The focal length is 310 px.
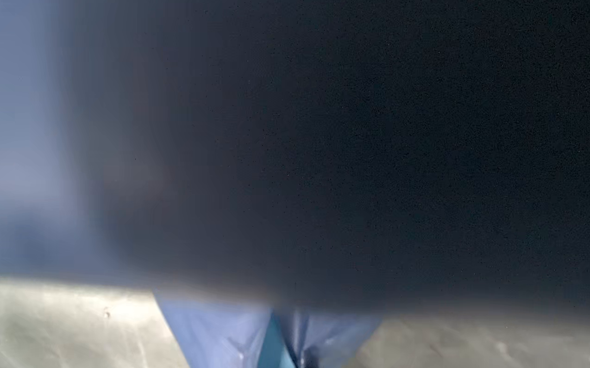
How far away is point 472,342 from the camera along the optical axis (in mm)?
82

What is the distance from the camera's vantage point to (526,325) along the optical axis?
79 millimetres

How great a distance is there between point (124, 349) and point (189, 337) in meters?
0.03

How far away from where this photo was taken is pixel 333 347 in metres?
0.09

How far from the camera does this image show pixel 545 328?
7.8cm

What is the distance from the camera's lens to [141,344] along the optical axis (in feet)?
0.36

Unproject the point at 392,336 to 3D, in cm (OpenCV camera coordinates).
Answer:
(2.9, 4.2, 8.7)

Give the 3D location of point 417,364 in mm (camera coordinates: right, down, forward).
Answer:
(36, 49, 85)

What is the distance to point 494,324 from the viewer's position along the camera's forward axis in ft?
0.27

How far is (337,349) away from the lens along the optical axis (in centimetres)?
8.9

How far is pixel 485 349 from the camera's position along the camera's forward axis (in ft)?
0.27

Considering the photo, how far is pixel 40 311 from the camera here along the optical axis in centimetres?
12.1

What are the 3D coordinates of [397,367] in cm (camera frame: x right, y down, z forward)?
(3.0, 5.1, 8.7)
